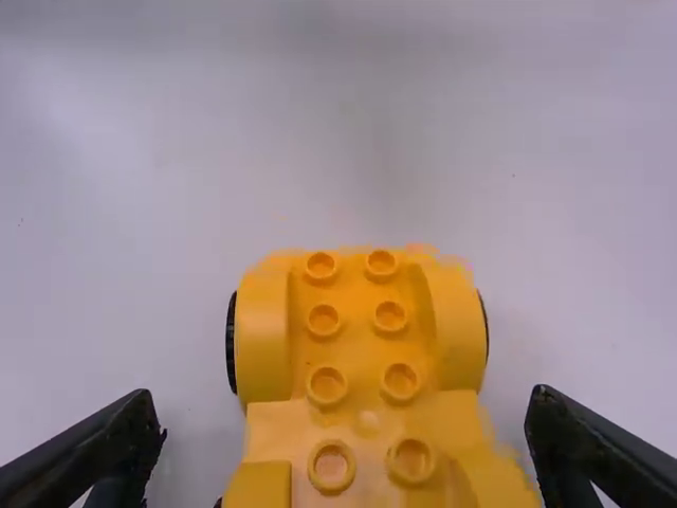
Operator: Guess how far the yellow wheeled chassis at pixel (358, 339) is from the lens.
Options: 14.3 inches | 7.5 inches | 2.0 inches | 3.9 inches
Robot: 3.9 inches
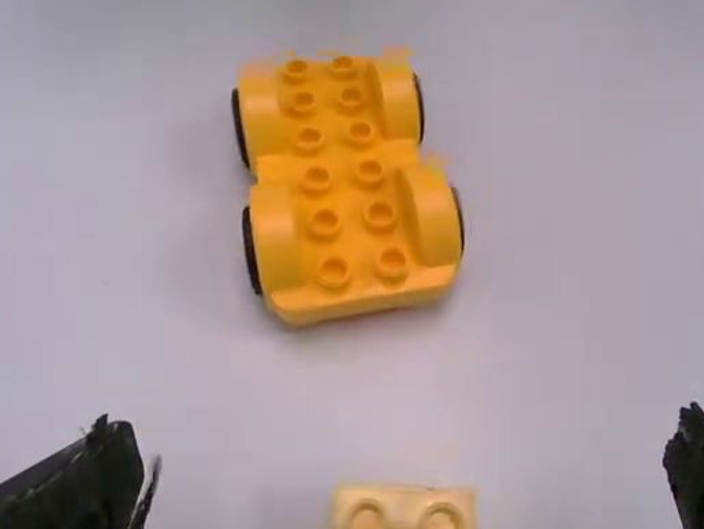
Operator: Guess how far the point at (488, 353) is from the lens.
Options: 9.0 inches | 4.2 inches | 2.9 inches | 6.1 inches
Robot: 6.1 inches
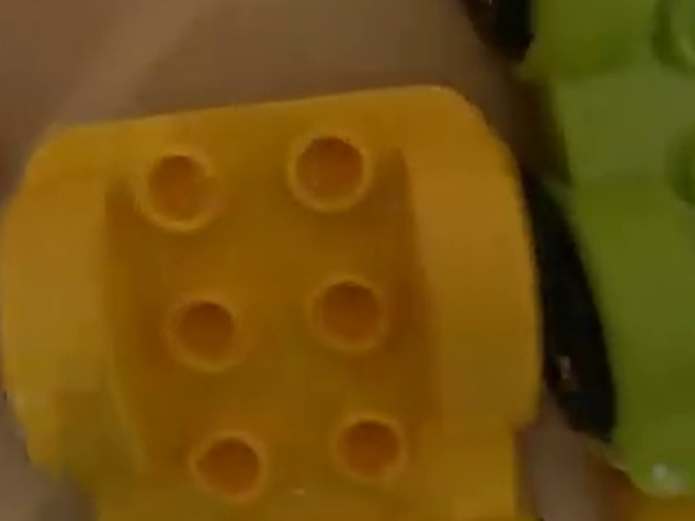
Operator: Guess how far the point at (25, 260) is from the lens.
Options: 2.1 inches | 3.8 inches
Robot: 3.8 inches
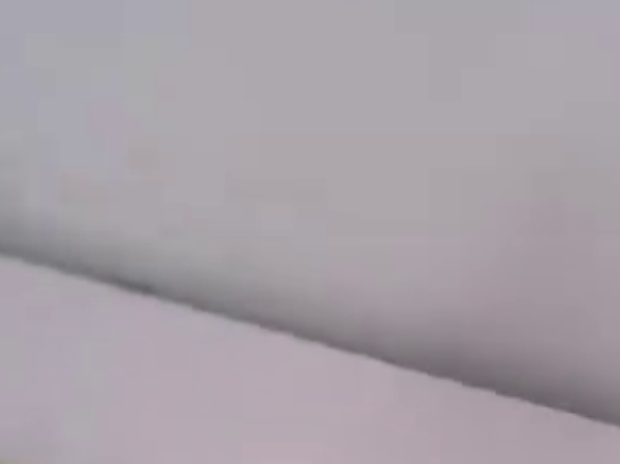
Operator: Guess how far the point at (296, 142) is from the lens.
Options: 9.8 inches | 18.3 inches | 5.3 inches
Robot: 18.3 inches
